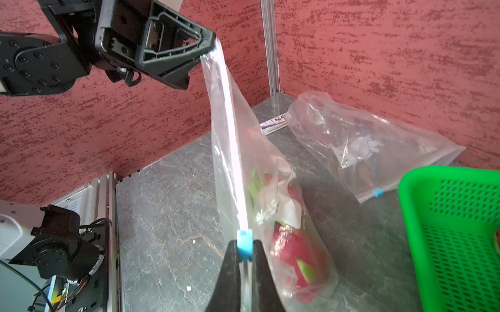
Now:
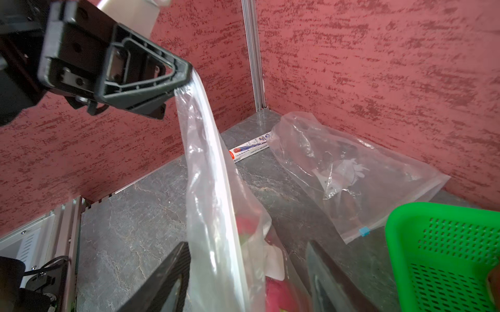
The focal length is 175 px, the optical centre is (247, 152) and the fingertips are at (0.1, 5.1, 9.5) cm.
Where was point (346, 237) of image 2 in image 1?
[360, 197]
